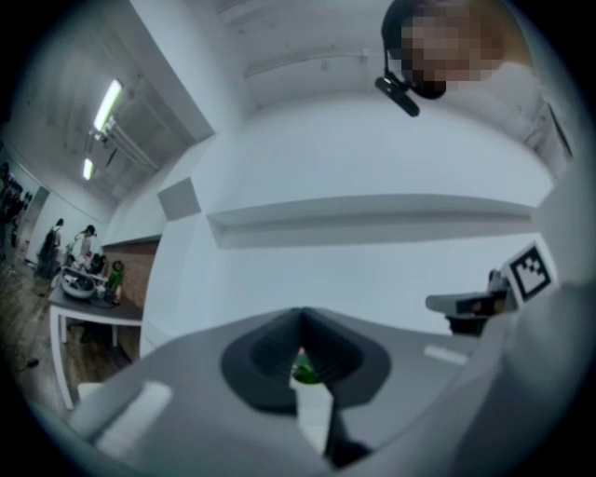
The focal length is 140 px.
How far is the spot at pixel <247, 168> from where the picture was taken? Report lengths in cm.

76.6 centimetres

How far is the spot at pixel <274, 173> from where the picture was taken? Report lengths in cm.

68.2 centimetres

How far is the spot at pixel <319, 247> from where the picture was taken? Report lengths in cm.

64.0 centimetres

